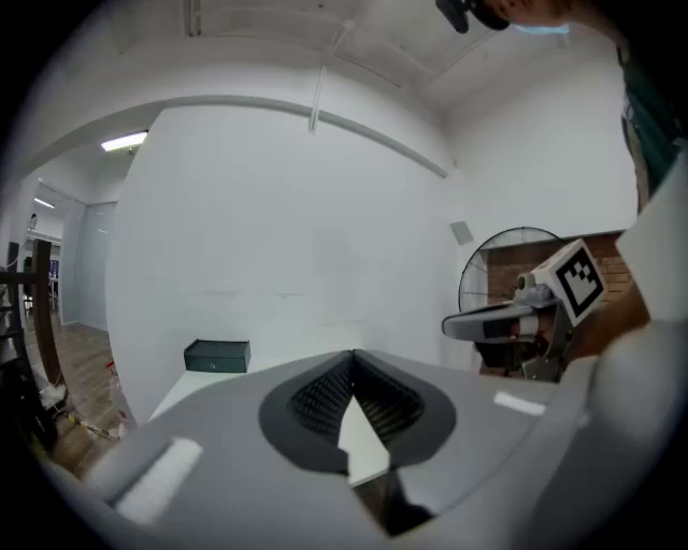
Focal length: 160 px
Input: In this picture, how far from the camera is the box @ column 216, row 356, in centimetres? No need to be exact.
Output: Roughly 45 cm.
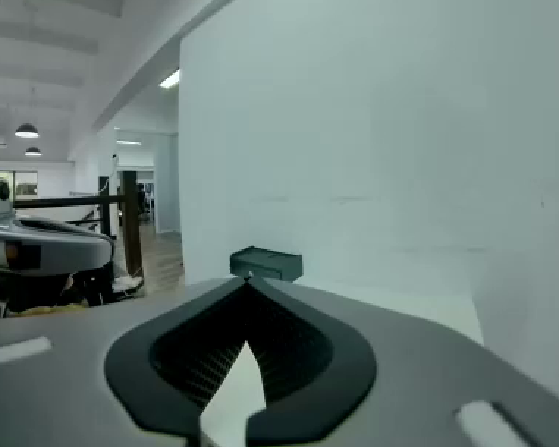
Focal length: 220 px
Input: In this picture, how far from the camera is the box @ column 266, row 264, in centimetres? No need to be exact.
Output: Roughly 77 cm.
